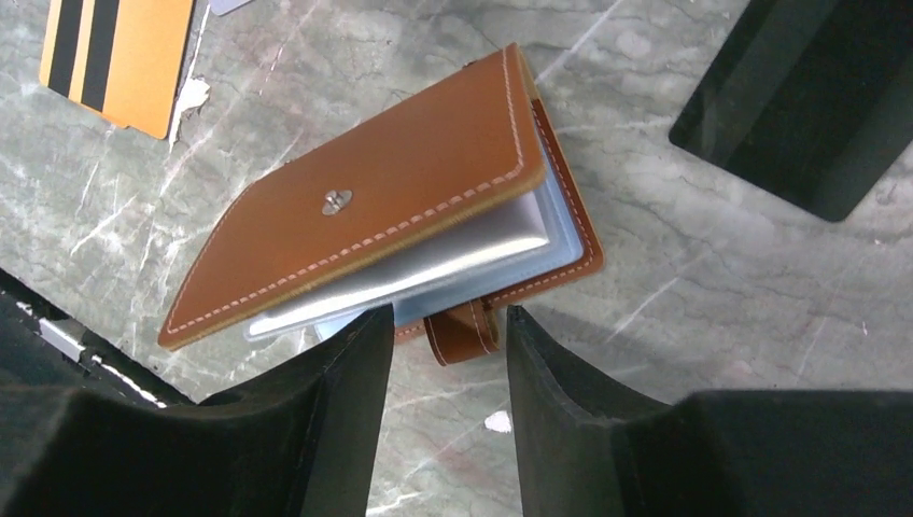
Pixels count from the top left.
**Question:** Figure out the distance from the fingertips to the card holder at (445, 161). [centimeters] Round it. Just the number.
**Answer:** 6

